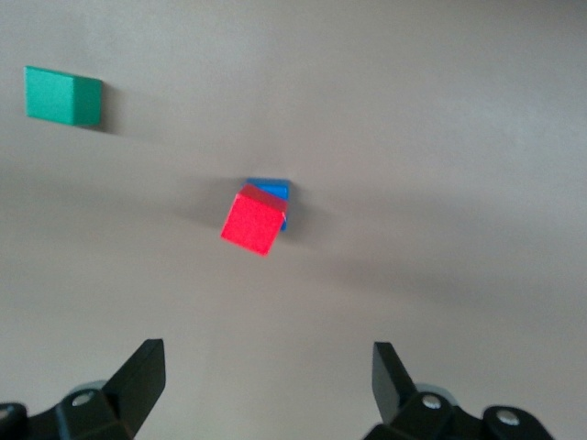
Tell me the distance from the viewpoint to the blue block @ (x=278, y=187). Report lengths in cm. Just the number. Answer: 37.6
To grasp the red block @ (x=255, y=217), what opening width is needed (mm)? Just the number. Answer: 49
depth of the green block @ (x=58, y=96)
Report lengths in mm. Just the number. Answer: 342
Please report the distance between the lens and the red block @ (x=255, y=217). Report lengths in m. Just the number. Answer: 0.334
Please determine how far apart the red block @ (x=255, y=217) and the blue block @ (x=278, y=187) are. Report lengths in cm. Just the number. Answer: 5.6
